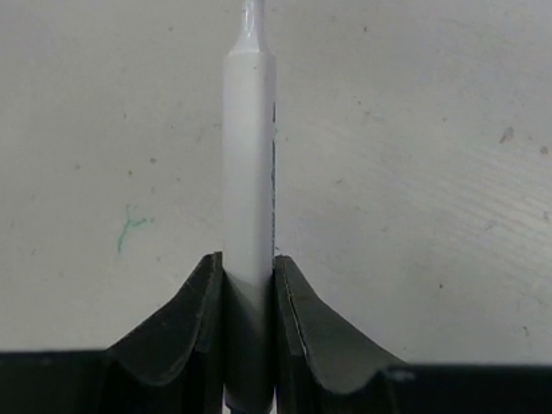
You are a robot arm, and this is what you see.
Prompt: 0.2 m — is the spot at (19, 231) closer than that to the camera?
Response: No.

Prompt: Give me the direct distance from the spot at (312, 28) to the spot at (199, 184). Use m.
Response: 0.095 m.

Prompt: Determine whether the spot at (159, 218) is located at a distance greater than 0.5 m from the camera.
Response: No.

